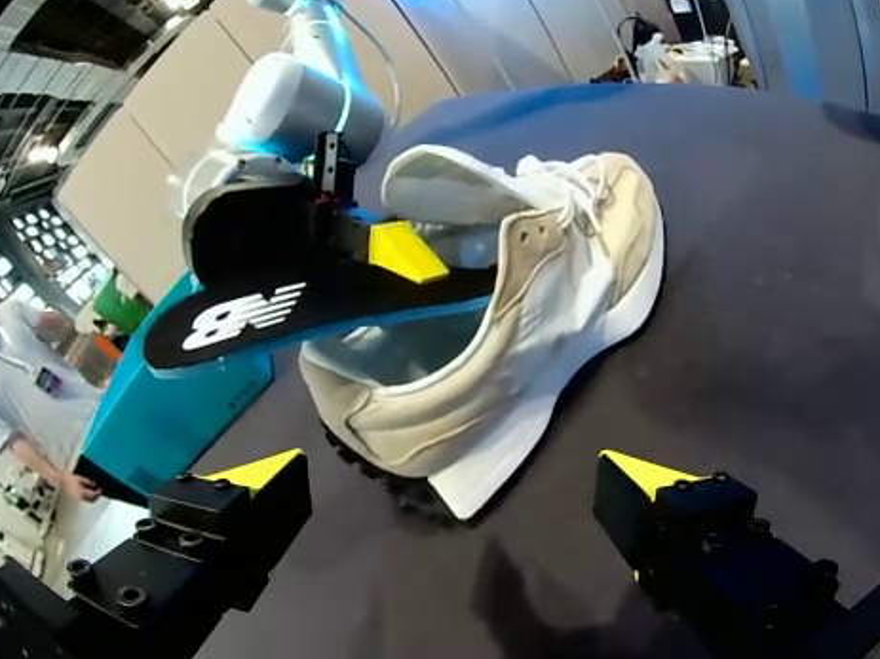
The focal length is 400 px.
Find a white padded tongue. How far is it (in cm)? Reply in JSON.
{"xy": [434, 183], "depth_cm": 19.0}
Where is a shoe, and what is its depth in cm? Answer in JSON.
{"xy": [440, 399], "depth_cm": 17.1}
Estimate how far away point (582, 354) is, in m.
0.208
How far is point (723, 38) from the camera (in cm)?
156.9
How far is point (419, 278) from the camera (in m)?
0.186
